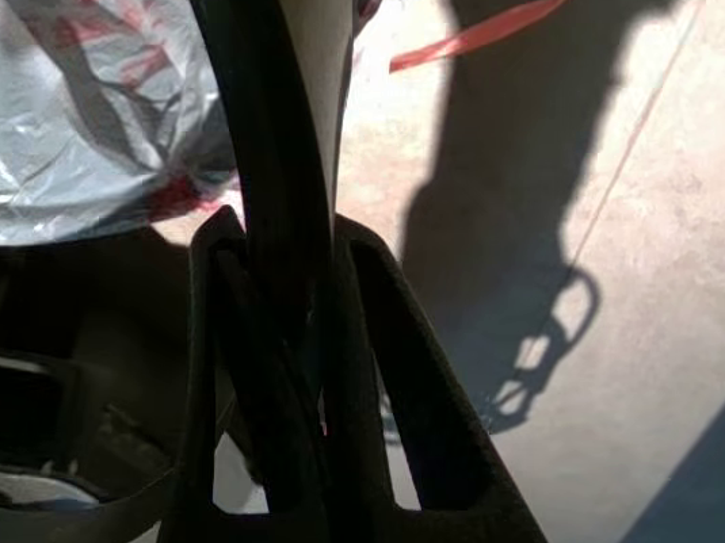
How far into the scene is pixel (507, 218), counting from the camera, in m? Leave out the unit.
0.632
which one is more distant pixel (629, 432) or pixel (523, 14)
pixel (629, 432)
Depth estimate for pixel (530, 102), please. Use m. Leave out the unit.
0.575
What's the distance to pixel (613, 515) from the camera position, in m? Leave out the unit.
0.851
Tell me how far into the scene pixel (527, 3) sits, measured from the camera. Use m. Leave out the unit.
0.532
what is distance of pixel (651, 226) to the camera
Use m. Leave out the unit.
0.639
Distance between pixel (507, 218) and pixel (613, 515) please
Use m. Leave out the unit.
0.368
